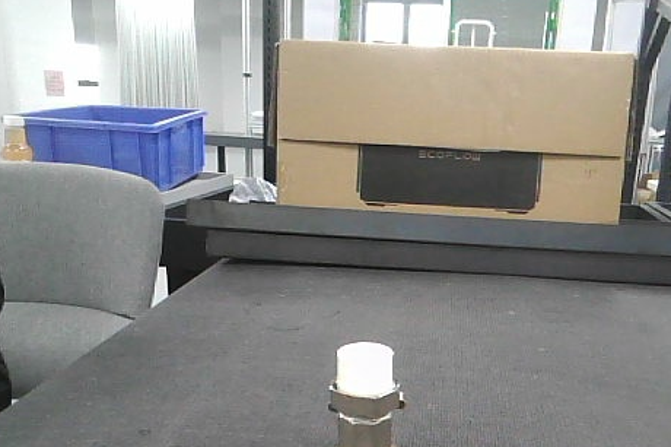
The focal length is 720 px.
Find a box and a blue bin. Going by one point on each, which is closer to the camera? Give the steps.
Box: at (470, 132), depth ≈ 88.8 cm
Blue bin: at (149, 142), depth ≈ 130.8 cm
Compare the depths: 88.8 < 130.8
Answer: box
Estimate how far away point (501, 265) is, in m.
0.955
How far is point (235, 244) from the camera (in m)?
0.937
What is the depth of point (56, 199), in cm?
111.9
